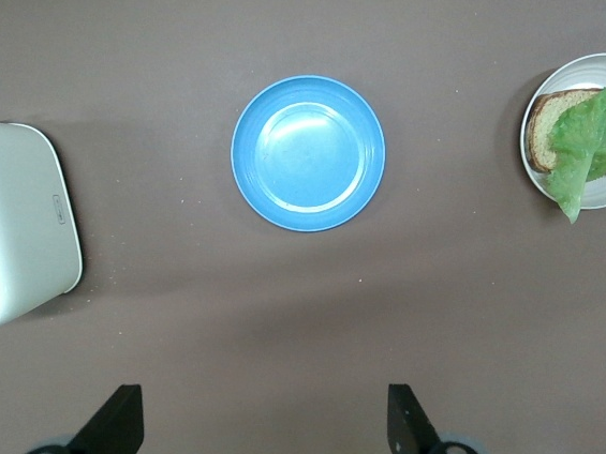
Looking at this photo, what's the depth of the surface at (150, 214)? about 567 mm
Using depth, how far is the surface at (225, 32) from the surface at (235, 231)? about 260 mm
In this picture, how far from the camera is the surface at (235, 231)? about 575 mm
